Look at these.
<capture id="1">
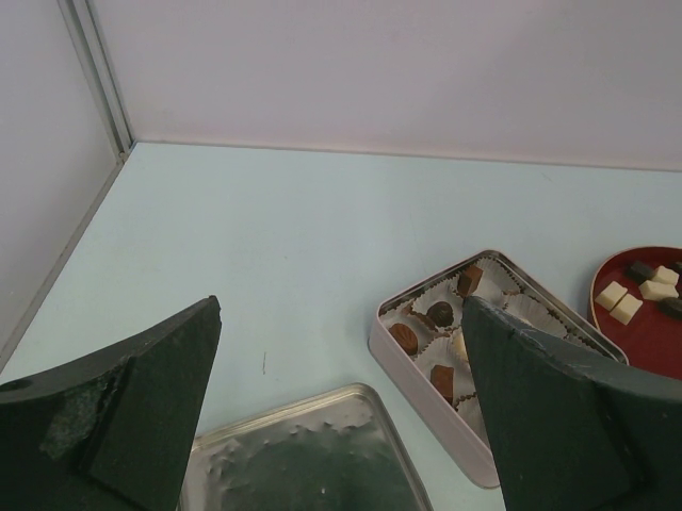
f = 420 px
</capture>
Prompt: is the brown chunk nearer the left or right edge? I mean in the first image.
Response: right

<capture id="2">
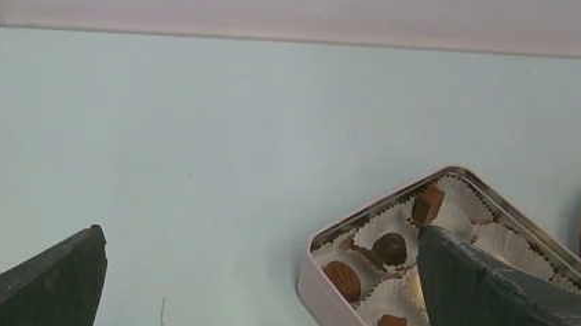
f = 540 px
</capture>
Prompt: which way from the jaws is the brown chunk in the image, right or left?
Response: right

